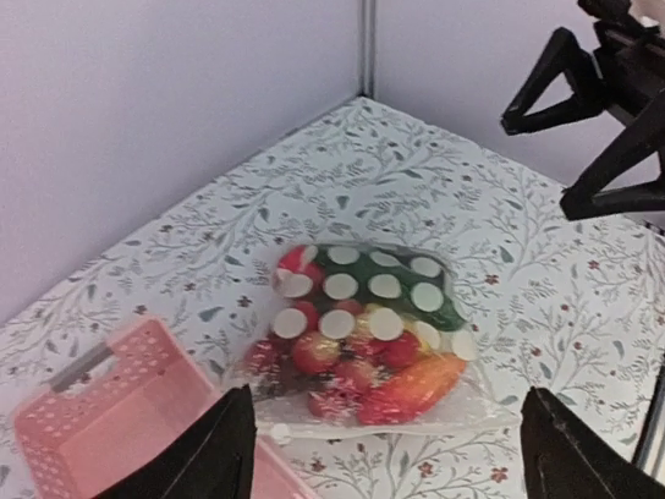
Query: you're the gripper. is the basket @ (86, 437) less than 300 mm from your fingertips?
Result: nope
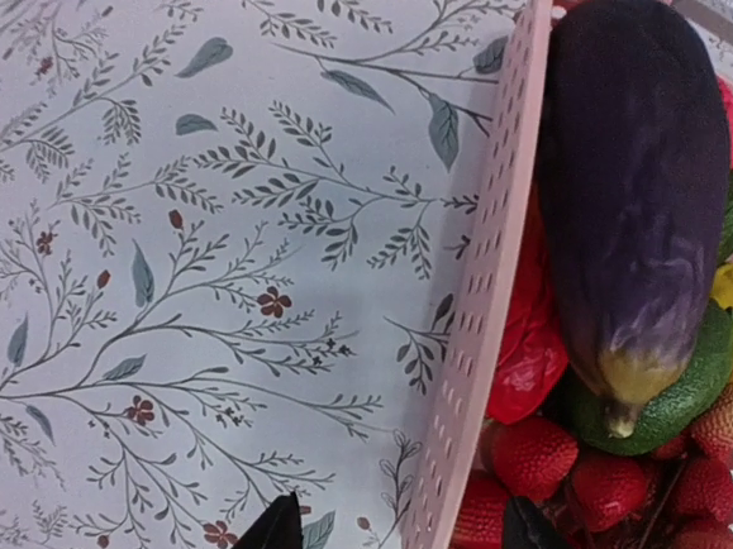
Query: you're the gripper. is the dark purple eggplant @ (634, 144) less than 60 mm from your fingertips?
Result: nope
